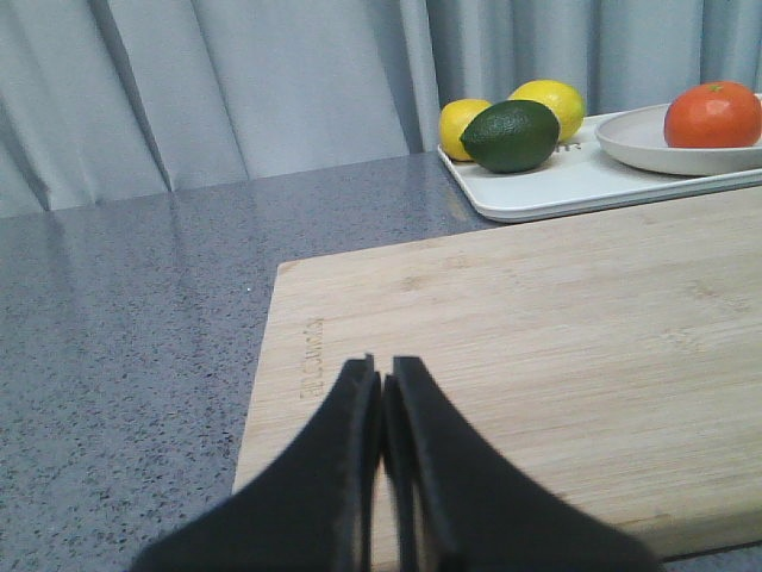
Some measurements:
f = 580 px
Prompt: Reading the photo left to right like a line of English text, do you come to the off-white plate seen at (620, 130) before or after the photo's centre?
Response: after

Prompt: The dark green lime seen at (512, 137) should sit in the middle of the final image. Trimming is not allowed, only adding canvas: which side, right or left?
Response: right

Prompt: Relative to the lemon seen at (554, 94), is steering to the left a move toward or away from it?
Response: away from

